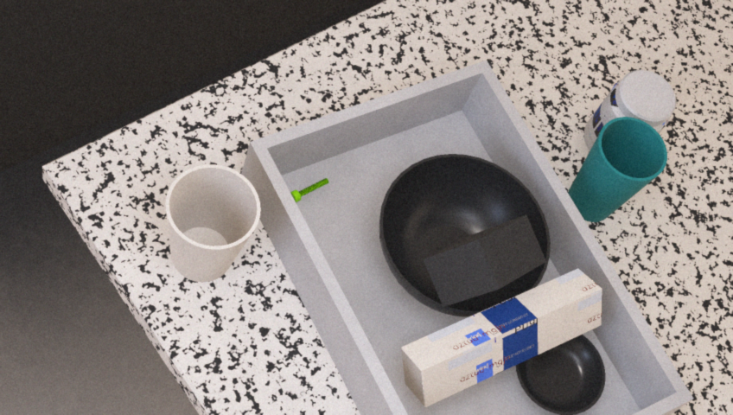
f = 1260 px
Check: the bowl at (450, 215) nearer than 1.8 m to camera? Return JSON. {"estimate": true}
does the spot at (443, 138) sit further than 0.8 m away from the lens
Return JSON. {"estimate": true}
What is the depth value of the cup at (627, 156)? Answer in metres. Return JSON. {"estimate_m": 1.24}
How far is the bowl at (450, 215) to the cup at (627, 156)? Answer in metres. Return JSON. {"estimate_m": 0.19}
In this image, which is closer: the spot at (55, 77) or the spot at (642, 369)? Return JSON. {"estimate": "spot at (642, 369)"}
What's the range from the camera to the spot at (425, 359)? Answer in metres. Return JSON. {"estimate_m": 1.08}
